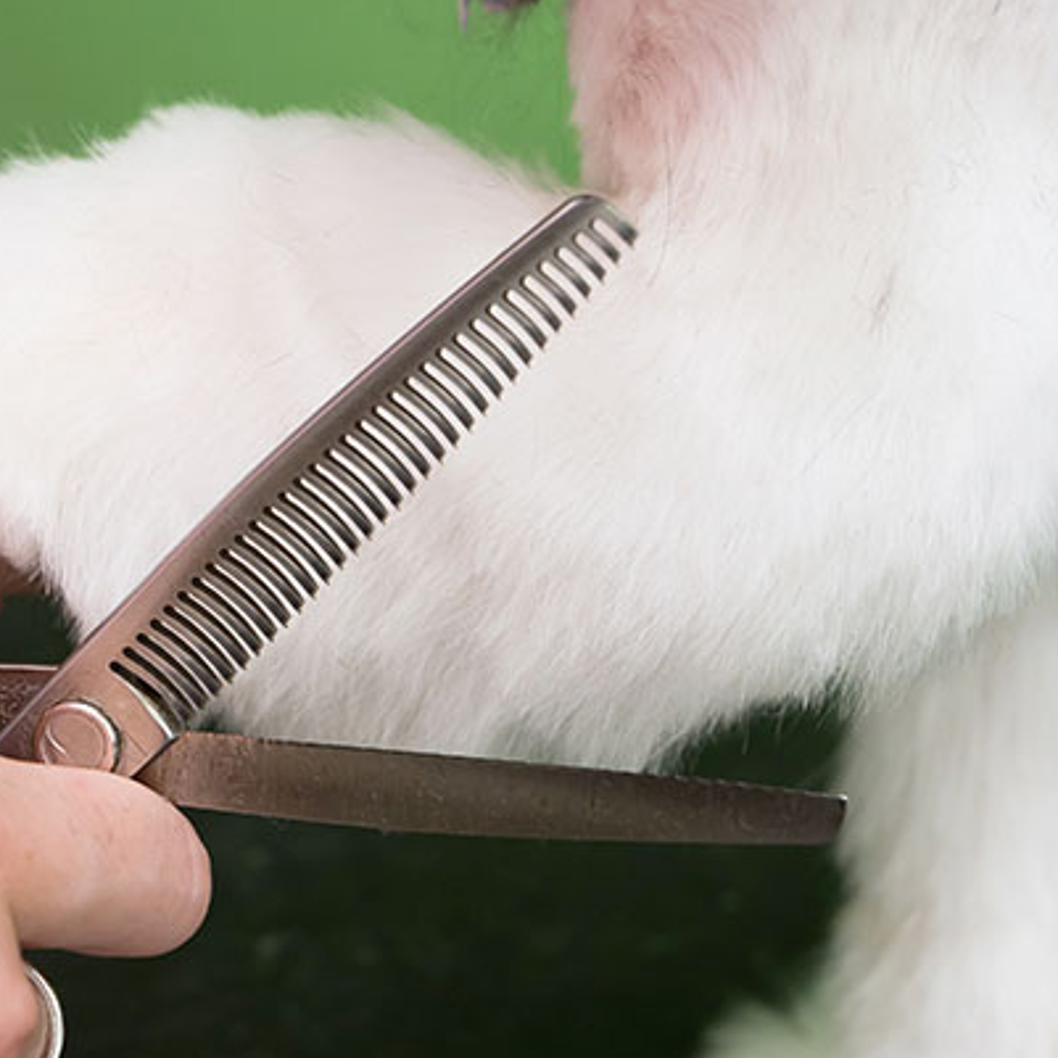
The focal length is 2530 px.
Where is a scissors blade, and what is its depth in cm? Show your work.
Pixel: (478, 795)
Edge pixels: (143, 769), (840, 827)
Span in the image = √((840 - 143)² + (827 - 769)²) = 699 px
Real span ≈ 7.9 cm
Depth = focal length · real span / span in the image = 2530 · 7.9 / 699 = 28.6 cm
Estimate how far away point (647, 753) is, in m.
0.294
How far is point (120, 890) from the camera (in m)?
0.250
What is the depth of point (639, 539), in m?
0.273
